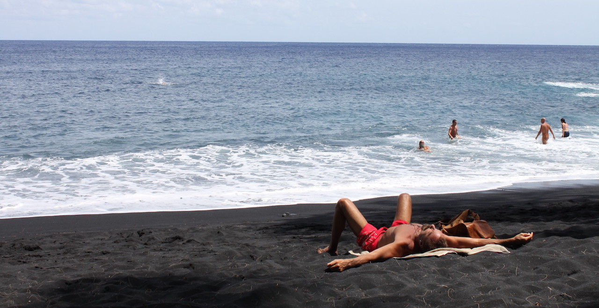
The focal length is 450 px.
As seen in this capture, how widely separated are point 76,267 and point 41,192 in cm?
589

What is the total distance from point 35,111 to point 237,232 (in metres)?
20.4

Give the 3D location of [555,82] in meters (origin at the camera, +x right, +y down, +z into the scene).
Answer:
(24.10, -6.73, 42.34)

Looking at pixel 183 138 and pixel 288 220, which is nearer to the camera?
pixel 288 220

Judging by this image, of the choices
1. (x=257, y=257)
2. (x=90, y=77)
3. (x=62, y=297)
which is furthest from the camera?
(x=90, y=77)

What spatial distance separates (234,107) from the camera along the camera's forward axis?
25844 mm

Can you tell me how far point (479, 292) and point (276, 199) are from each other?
6.46 m

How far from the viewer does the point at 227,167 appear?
42.8 feet

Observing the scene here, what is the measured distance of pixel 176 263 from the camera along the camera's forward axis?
513cm

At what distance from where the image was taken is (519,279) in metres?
3.96

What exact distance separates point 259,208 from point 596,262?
238 inches

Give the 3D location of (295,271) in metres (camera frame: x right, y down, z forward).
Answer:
(-0.04, 1.20, 4.61)

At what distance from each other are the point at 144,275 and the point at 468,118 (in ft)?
71.5

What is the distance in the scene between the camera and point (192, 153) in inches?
592

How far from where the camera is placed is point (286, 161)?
1391cm

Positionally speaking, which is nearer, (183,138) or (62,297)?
(62,297)

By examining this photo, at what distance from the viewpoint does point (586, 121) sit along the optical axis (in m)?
22.4

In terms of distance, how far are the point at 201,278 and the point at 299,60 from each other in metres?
73.0

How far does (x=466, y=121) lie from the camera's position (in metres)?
22.5

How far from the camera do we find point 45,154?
1445cm

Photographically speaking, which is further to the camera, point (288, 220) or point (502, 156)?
point (502, 156)

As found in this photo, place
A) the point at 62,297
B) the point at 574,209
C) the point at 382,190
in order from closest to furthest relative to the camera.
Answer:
the point at 62,297 → the point at 574,209 → the point at 382,190

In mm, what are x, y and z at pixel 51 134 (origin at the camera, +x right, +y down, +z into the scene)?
(-9757, -763, 17656)
